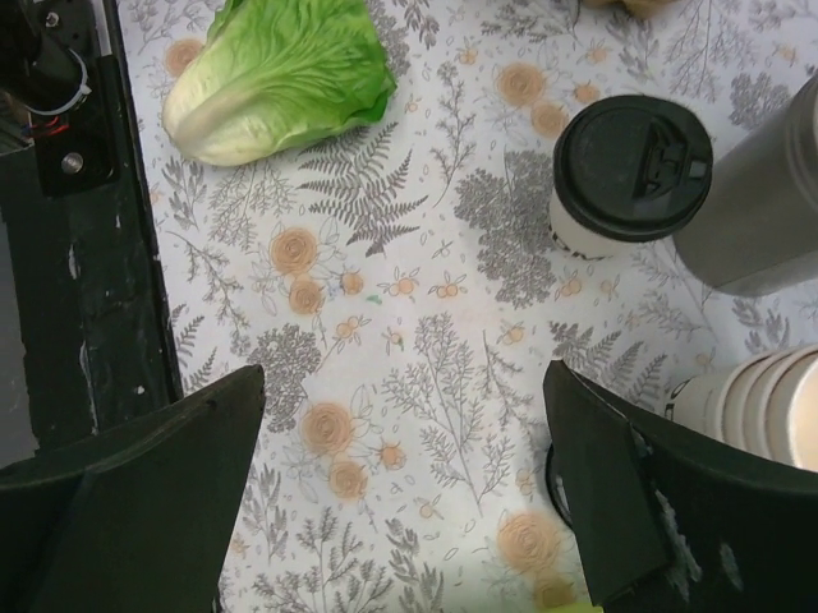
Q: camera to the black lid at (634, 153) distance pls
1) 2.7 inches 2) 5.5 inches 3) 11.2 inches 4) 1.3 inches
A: 3
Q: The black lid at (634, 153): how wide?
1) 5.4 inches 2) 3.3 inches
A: 2
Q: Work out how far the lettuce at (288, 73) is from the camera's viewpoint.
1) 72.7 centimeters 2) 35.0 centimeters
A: 2
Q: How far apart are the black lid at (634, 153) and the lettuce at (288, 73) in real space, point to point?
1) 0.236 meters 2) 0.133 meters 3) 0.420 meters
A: 1
